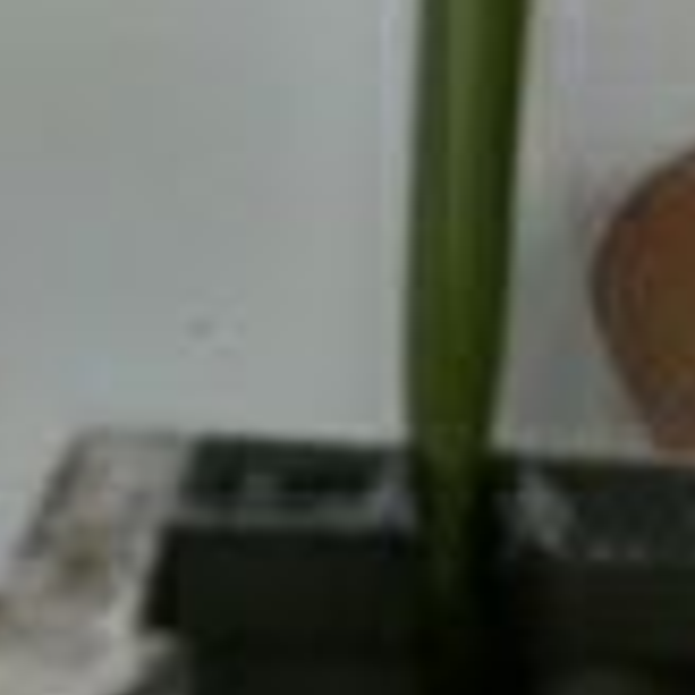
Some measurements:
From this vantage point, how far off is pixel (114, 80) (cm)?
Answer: 36.9 cm
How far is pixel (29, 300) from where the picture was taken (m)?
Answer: 0.395 m
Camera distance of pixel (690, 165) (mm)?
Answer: 361 mm
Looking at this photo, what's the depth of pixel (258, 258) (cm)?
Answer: 38.9 cm
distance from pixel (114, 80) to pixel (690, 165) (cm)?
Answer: 16.5 cm
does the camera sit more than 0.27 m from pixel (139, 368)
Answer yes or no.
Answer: yes
